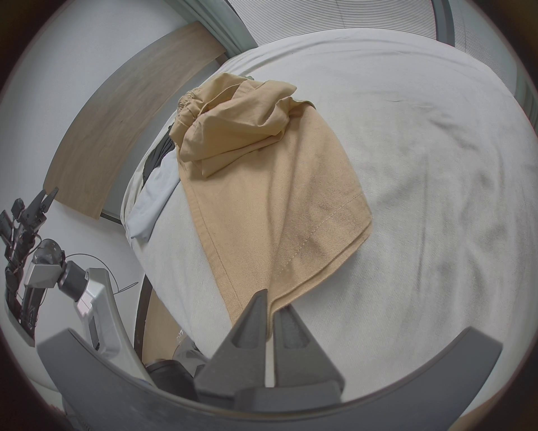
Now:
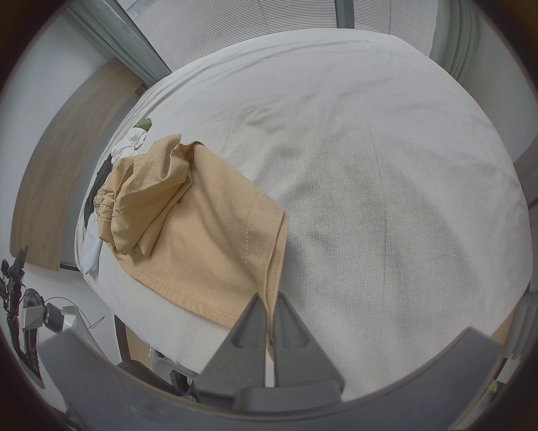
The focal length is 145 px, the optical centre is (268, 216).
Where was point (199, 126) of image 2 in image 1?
[356, 98]
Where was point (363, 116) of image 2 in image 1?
out of view
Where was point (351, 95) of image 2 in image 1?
out of view
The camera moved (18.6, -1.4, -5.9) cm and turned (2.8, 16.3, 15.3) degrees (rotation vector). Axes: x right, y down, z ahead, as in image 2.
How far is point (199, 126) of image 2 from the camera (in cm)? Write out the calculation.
Match in image 1: (356, 98)
Lens distortion: too large to triangulate
Estimated depth ≈ 27.0 cm
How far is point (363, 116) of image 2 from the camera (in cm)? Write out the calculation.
Match in image 1: out of view, so can't triangulate
Estimated depth ≈ 17.4 cm
